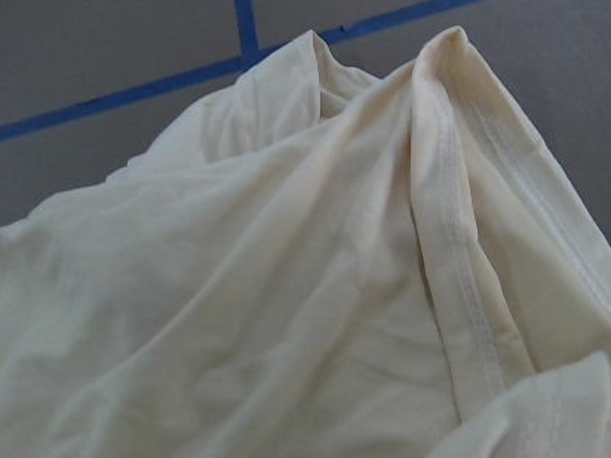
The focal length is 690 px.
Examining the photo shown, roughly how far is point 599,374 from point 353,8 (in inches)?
9.13

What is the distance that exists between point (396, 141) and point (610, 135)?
3.76 inches

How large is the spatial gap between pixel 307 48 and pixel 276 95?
0.101 ft

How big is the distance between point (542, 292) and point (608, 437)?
0.07m

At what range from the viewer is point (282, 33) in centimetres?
36.6

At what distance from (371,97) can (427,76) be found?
0.088 feet

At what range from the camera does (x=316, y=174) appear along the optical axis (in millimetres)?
297

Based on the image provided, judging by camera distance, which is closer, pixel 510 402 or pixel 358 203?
pixel 510 402

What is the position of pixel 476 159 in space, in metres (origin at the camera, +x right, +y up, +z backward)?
(0.074, 0.030, -0.290)

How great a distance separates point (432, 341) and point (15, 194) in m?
0.24

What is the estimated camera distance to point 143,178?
0.33 m

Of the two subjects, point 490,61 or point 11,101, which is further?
point 11,101

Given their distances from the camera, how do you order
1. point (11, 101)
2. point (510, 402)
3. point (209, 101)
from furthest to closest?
point (11, 101)
point (209, 101)
point (510, 402)

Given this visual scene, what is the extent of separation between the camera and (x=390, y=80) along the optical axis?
0.993ft

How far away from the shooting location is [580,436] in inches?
7.53

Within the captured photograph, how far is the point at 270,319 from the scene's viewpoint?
0.954 ft

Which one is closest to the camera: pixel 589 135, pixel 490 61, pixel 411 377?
pixel 411 377

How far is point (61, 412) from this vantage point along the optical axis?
307 millimetres

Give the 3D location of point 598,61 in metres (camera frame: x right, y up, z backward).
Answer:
(0.137, 0.078, -0.307)

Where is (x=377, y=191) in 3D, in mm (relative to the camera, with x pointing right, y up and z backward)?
(31, 16, -292)

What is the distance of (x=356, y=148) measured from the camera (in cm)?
30.1

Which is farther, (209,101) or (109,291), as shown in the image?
(209,101)

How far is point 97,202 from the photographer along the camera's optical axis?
332mm
